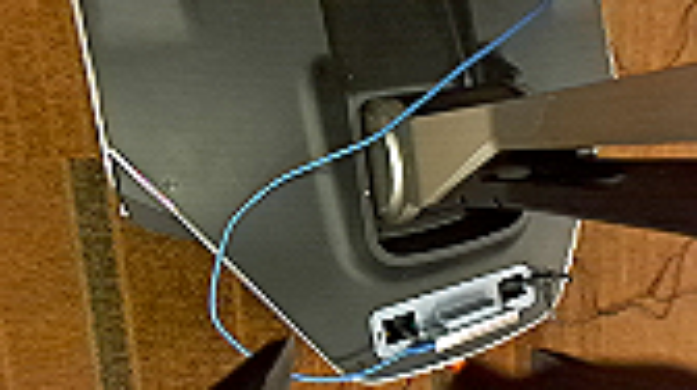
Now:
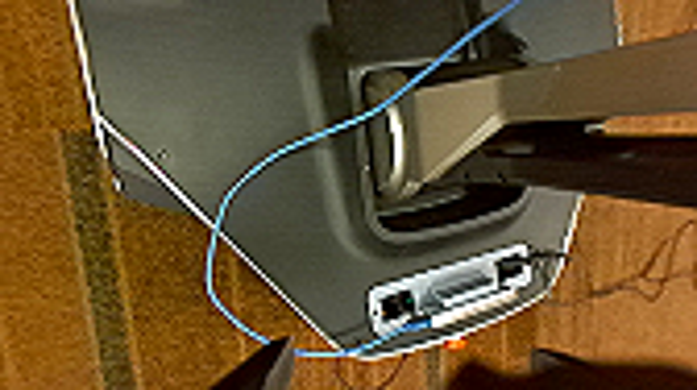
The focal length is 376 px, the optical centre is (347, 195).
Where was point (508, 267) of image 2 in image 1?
[510, 288]
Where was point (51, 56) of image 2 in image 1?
[62, 88]
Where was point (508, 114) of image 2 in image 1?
[501, 141]
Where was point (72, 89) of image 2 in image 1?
[81, 118]
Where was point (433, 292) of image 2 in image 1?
[437, 313]
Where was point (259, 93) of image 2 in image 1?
[262, 122]
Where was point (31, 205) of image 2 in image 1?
[37, 232]
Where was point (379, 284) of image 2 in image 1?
[382, 306]
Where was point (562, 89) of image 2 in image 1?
[550, 119]
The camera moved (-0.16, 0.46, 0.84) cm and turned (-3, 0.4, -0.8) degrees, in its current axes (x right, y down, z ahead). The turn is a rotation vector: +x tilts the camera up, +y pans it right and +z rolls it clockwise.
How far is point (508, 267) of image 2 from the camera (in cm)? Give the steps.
Match in image 1: (510, 288)
Lens distortion: small
With the camera's turn undone = (510, 288) rotated by (3, -0.4, 0.8) degrees = (504, 269)
Shift in x = 504 - 508 = -4 px, too small to triangulate
Depth by eye ≈ 47.0 cm
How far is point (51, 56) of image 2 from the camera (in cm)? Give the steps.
Match in image 1: (62, 88)
Lens distortion: small
With the camera's turn undone = (62, 88) rotated by (3, -0.4, 0.8) degrees = (55, 62)
Shift in y = 62 - 56 = 6 px, too small to triangulate
Depth by eye ≈ 55.0 cm
